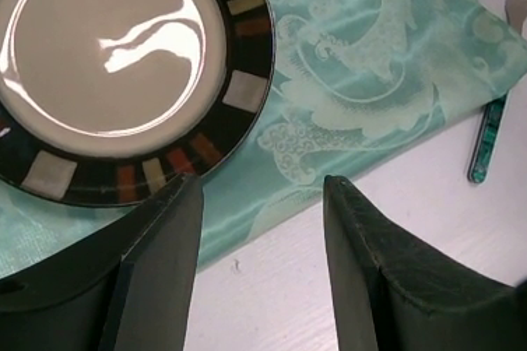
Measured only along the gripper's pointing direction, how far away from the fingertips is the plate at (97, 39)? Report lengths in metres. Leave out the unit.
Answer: 0.198
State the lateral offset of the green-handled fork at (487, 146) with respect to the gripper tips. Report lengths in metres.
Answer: 0.171 to the right
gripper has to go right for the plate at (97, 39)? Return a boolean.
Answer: False
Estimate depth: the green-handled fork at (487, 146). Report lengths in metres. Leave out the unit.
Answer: 0.434
